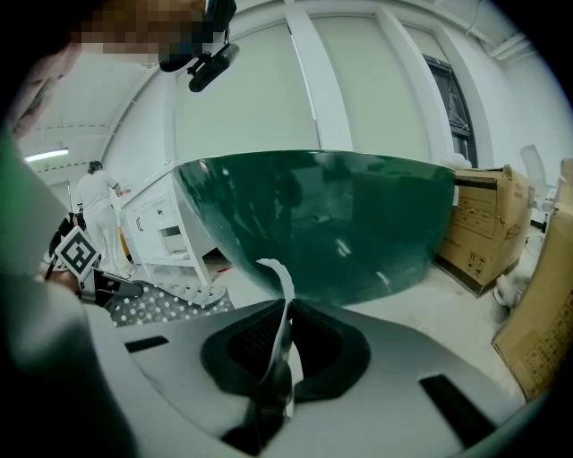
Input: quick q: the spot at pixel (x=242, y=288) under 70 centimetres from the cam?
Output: Yes
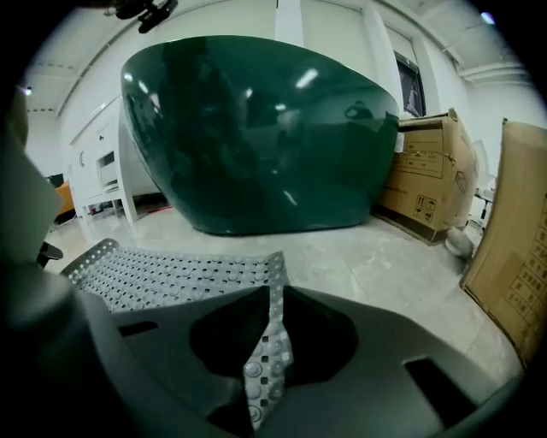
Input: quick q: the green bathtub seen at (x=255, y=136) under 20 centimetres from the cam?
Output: No
